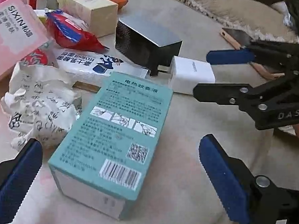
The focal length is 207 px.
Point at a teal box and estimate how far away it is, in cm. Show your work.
Pixel: (113, 136)
Endpoints: (74, 122), (152, 158)
Size in the image = √((152 − 74)² + (158 − 122)²) = 86 px
True size ≈ 4.6 cm
Depth = focal length × true size ÷ size in the image = 207 × 4.6 ÷ 86 = 11.1 cm
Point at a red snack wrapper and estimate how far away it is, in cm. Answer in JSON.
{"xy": [70, 32], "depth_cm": 20.0}
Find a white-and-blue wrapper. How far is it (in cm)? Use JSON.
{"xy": [94, 66], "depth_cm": 19.6}
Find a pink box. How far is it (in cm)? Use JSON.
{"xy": [3, 42], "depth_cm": 16.1}
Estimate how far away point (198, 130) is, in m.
0.178
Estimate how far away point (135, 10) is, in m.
0.380
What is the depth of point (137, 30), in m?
0.224
